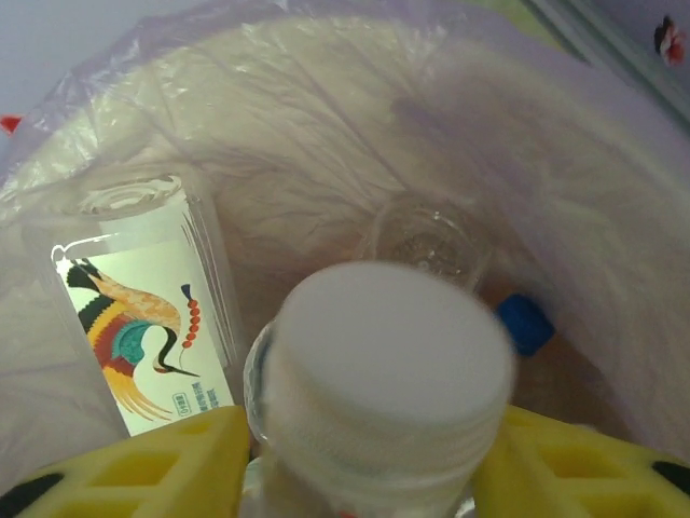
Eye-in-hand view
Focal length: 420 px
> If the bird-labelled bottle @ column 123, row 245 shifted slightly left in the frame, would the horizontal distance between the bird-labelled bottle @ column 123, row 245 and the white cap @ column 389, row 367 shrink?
no
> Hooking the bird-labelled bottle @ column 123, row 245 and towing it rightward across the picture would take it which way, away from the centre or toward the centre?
toward the centre
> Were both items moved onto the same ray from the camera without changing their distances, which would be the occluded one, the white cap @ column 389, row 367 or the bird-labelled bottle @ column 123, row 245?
the bird-labelled bottle
